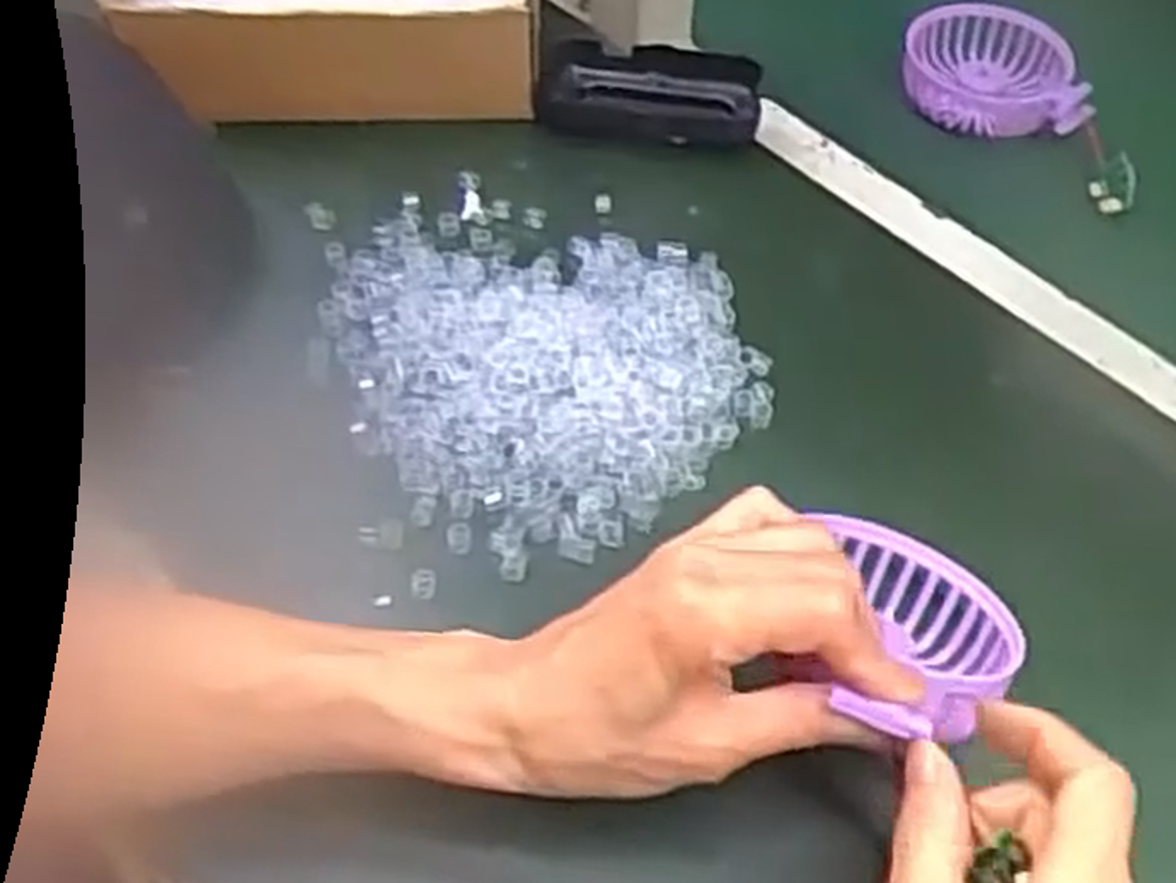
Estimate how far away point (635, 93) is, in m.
0.661
